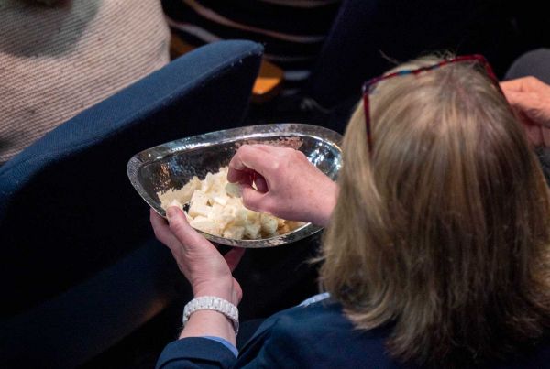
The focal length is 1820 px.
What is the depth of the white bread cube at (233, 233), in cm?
214.3
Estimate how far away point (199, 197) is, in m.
2.172
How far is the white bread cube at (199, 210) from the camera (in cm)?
215.4
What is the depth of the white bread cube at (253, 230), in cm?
214.8
